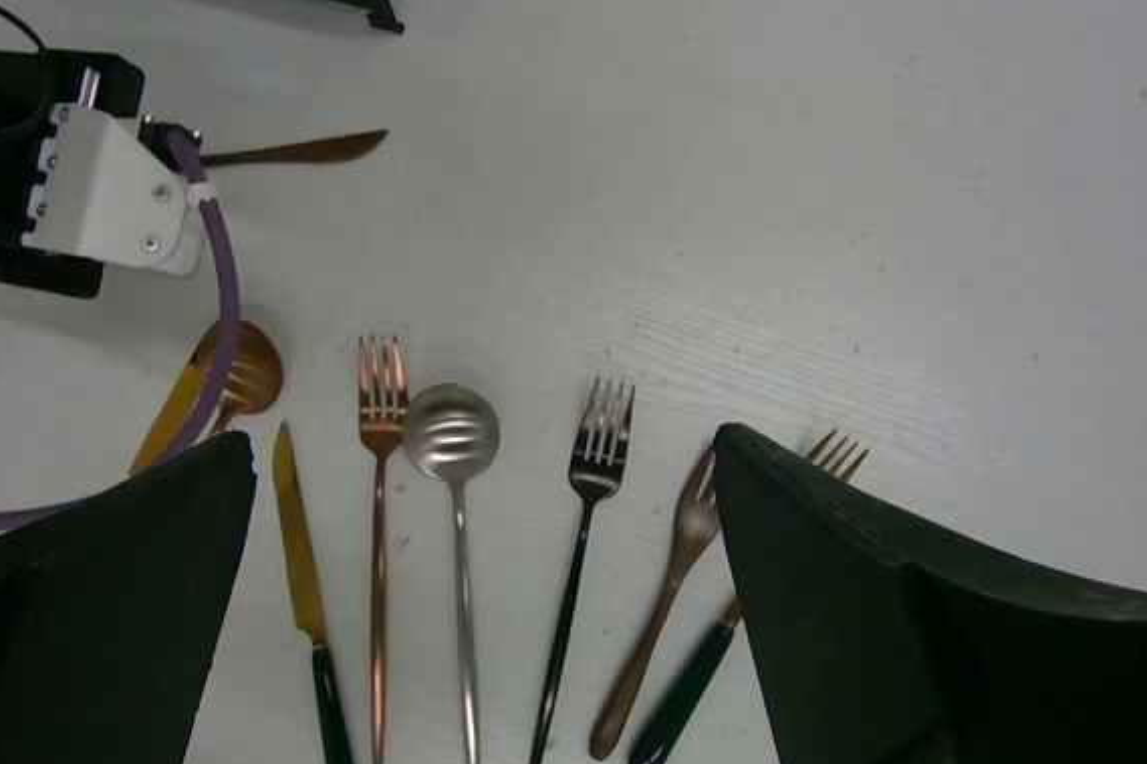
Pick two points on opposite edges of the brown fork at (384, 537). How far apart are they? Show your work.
Actual size: about 20.7 cm
Edge pixels: (384, 337), (384, 756)
Size in pixels = 756 - 337 = 419 px
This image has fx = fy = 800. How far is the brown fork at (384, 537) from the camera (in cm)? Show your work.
Depth = focal length * actual size / size in pixels = 800 * 20.7 / 419 = 39.5 cm
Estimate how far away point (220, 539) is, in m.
0.131
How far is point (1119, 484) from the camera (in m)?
0.380
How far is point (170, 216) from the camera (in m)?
0.290
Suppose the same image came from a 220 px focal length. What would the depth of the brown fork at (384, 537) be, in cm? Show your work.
Depth = focal length * actual size / size in pixels = 220 * 20.7 / 419 = 10.9 cm
